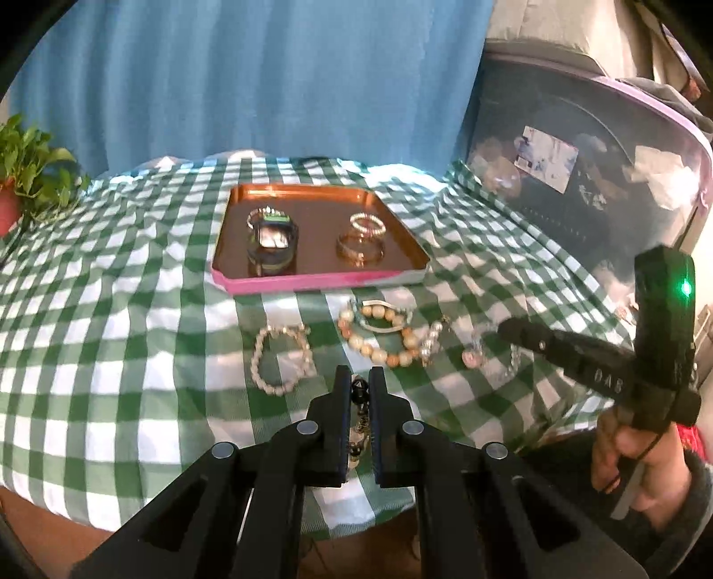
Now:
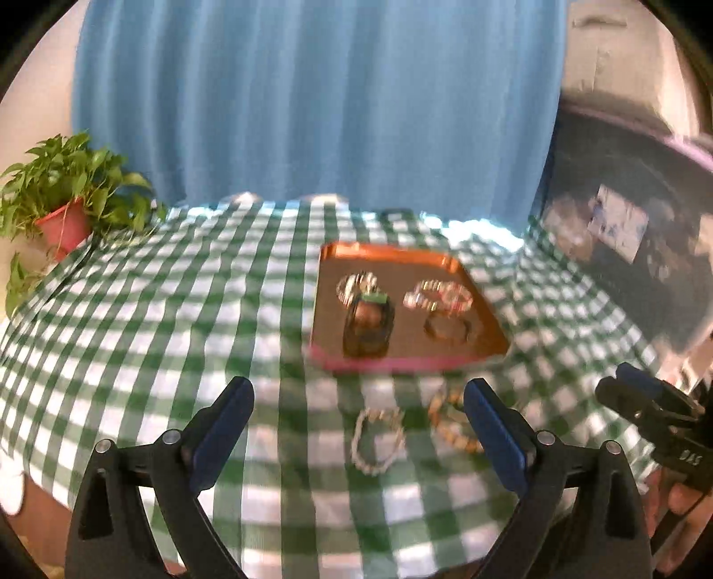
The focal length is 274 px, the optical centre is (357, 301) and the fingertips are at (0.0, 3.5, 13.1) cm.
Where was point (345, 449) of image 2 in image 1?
[245, 370]
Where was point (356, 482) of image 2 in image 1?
[258, 405]
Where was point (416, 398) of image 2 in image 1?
[325, 314]
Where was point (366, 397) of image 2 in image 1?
[269, 316]
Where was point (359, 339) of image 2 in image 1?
[260, 260]
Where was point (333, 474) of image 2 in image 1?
[232, 397]
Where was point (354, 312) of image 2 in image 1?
[255, 236]
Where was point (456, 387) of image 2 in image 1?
[369, 300]
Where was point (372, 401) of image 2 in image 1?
[276, 319]
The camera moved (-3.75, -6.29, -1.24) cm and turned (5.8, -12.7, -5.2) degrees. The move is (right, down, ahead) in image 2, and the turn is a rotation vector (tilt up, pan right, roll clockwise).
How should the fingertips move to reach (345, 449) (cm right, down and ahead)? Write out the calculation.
Match in image 1: (245, 370)
Lens distortion: too large to triangulate
Depth ≈ 21.4 cm
Right of the camera ≈ -1.0 cm
Down from the camera ≈ 13.0 cm
From the fingertips = (right, down, depth) - fingertips = (-1.0, 13.0, 21.4) - (0.0, 3.5, 13.1) = (-1.0, 9.5, 8.3) cm
Between the fingers? no
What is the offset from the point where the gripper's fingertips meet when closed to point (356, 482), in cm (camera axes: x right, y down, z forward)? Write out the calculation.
Match in image 1: (258, 405)
Lens distortion: too large to triangulate
Depth ≈ 19.1 cm
Right of the camera ≈ -0.1 cm
Down from the camera ≈ 15.0 cm
From the fingertips = (right, down, depth) - fingertips = (-0.1, 15.0, 19.1) - (0.0, 3.5, 13.1) = (-0.1, 11.5, 6.0) cm
Between the fingers? no
